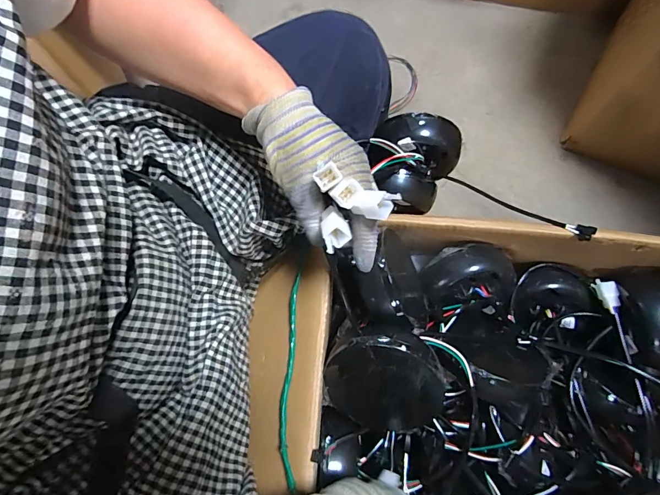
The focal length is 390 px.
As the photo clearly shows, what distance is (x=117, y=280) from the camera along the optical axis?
28.6cm

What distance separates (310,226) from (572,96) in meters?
0.876

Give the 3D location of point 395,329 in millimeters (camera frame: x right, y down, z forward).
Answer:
(61, 77, 368)

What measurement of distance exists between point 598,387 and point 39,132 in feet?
1.789

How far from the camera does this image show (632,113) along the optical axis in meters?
0.706

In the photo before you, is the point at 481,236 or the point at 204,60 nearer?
the point at 204,60

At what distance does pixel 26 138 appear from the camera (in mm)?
181

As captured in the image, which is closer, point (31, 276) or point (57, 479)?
point (31, 276)

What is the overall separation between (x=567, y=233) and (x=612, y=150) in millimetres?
543

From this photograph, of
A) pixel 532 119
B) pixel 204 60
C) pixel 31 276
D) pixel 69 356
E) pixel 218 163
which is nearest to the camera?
pixel 31 276

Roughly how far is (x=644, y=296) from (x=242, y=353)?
17.76 inches

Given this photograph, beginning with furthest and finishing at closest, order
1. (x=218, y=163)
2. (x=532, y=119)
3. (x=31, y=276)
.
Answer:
1. (x=532, y=119)
2. (x=218, y=163)
3. (x=31, y=276)

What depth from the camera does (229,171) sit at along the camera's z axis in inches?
15.79

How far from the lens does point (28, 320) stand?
0.186m

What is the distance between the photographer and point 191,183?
1.248 feet

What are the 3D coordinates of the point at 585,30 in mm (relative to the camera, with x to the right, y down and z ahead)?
(627, -531, 953)

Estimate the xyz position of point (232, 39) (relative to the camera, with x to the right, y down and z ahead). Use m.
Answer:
(-0.074, -0.158, 0.299)

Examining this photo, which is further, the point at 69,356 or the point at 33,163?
the point at 69,356

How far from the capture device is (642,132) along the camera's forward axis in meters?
0.733

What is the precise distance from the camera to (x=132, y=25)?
0.969 ft

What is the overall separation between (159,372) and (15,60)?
0.245m

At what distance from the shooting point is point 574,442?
18.78 inches

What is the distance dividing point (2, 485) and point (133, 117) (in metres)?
0.297
